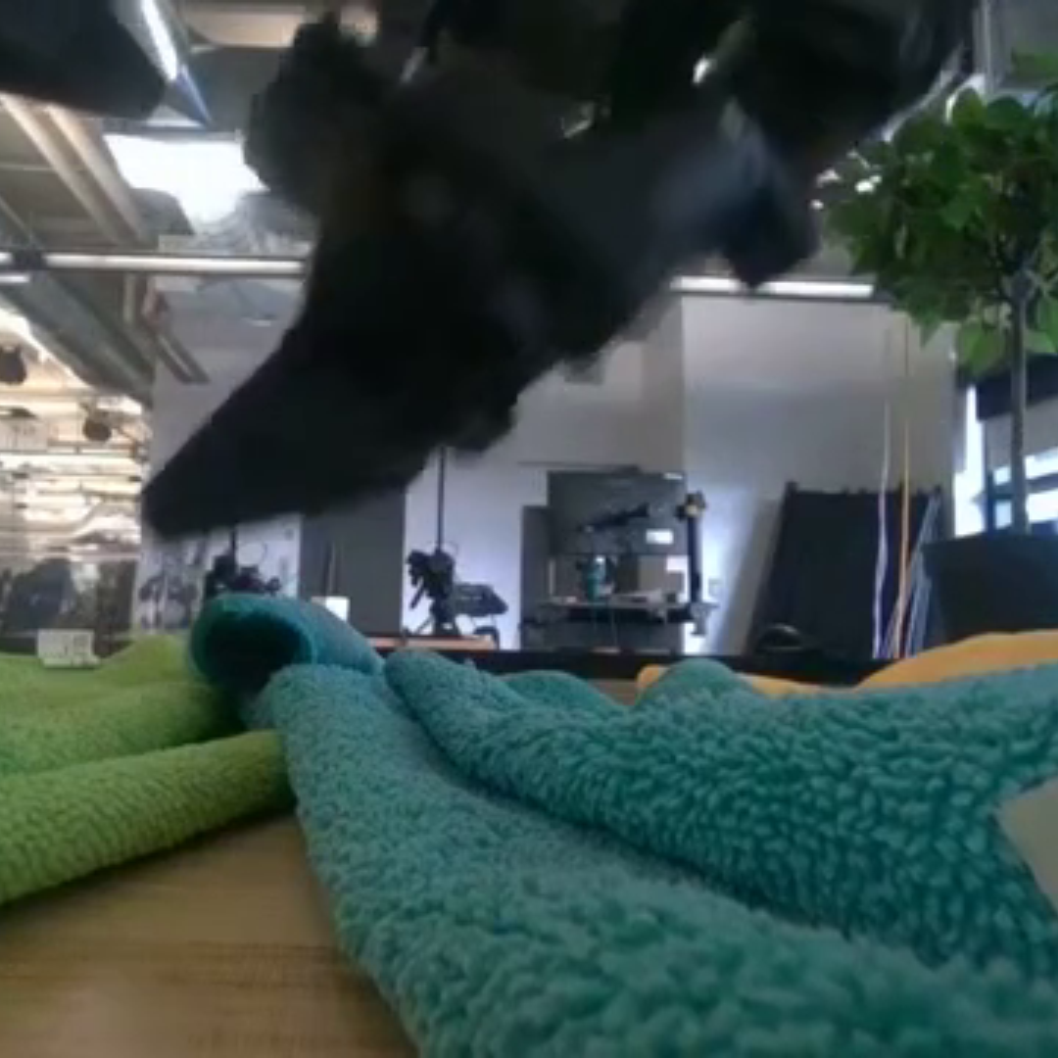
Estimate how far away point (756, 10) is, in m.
0.271
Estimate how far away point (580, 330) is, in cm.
17.9
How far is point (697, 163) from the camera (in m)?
0.270
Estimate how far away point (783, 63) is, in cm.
28.5
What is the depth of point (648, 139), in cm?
26.7
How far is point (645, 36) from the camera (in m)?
0.287
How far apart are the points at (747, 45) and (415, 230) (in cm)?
14.5
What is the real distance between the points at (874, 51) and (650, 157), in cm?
7.3
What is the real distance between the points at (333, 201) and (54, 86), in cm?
13.1
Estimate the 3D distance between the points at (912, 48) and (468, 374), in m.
0.176
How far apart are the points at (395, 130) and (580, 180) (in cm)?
3.8
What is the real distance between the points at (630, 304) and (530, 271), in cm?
2.1
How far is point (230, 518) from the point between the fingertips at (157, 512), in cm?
2.4
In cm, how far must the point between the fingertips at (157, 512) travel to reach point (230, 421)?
3.5
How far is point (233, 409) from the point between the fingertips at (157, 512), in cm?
3.7
